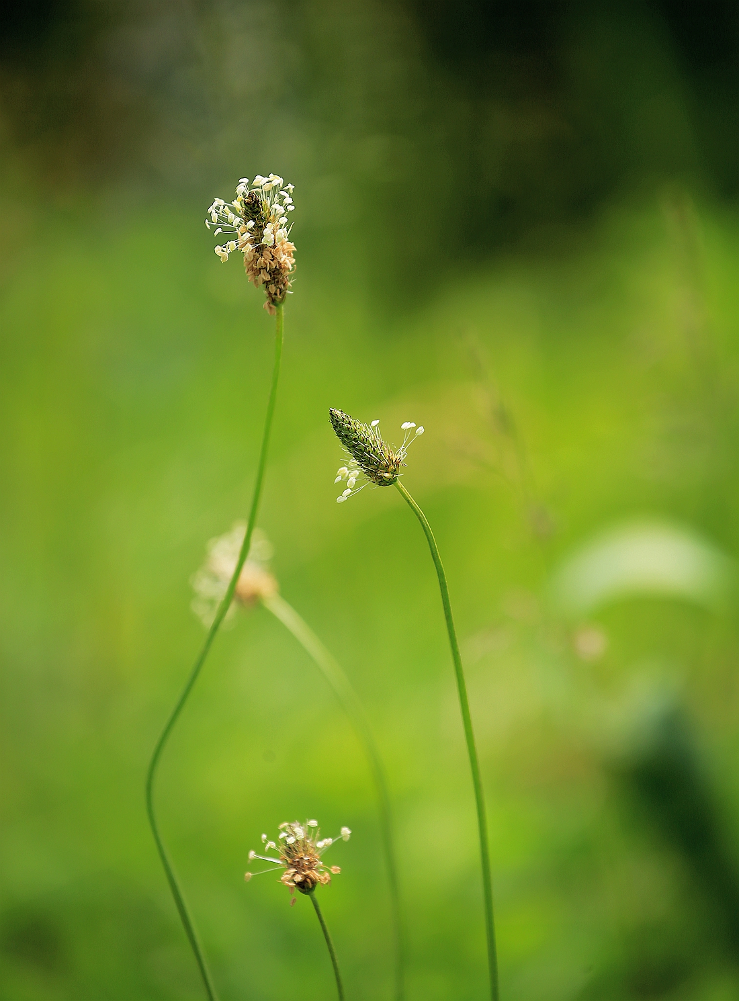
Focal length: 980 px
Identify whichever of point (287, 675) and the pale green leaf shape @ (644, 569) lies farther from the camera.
Point (287, 675).
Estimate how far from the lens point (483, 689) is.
36.8 cm.
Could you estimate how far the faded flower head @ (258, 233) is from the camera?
15.5 cm.
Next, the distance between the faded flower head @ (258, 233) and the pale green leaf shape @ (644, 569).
16.5 cm.
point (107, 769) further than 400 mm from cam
No.
